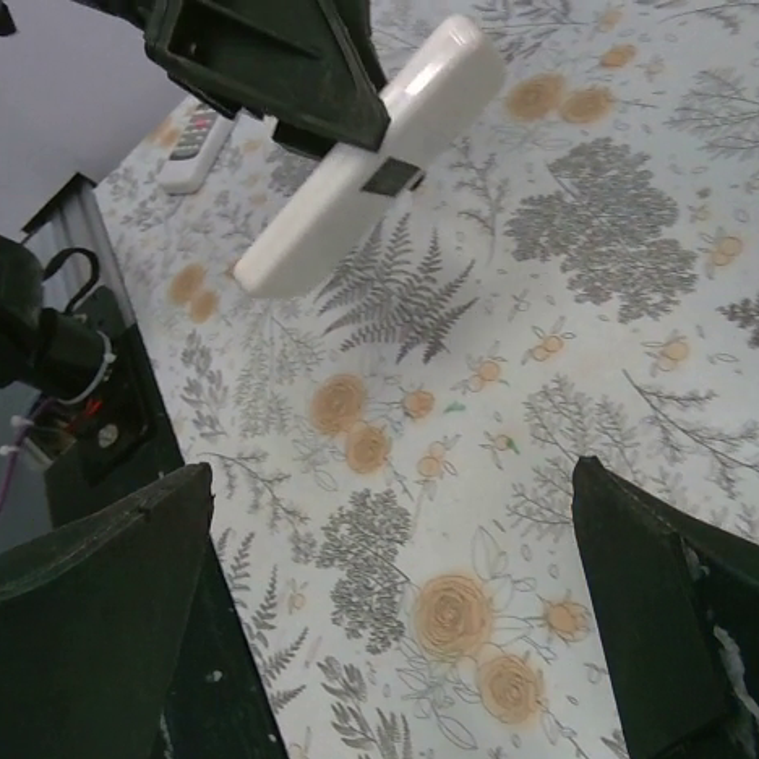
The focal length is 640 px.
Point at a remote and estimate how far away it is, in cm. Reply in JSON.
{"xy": [453, 77], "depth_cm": 21.9}
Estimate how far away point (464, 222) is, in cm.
39.9
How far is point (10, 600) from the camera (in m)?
0.07
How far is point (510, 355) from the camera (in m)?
0.34
